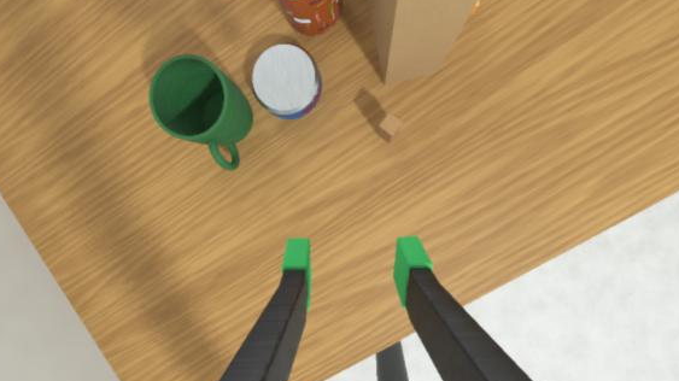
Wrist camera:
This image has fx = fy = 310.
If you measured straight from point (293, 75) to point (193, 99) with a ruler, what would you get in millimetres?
134mm.

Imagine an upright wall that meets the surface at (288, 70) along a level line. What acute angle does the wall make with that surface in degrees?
90 degrees.

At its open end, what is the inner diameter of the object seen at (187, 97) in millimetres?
80mm.

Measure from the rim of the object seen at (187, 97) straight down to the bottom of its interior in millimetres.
90mm.

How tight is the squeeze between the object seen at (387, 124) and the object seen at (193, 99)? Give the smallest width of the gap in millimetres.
159mm.

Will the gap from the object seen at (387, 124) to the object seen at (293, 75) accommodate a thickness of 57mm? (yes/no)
Yes.

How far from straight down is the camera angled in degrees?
5 degrees.

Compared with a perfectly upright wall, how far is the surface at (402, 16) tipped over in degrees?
0 degrees.

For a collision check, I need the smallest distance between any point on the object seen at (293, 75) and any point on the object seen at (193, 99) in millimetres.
11mm.

